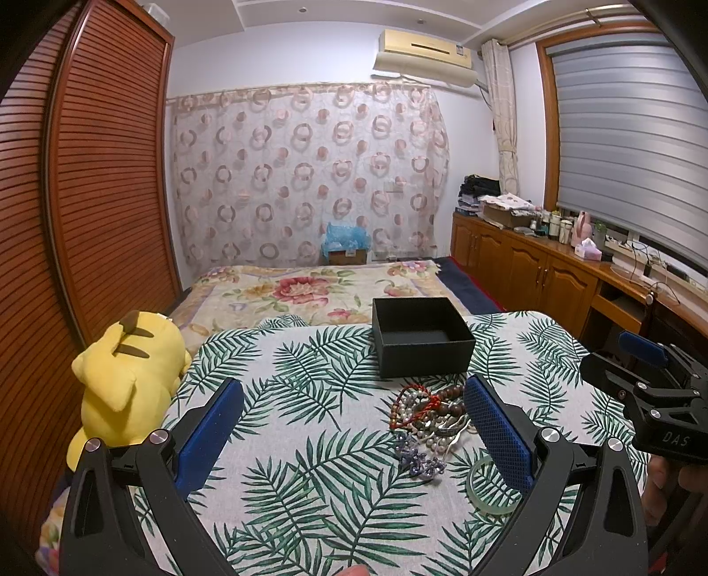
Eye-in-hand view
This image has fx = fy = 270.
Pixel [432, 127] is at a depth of 1.91 m.
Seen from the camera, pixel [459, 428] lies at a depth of 0.25 m.
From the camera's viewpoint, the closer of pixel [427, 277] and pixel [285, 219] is pixel [427, 277].
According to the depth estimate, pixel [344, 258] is 2.05 m from the camera.
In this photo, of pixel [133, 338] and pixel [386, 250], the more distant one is pixel [386, 250].
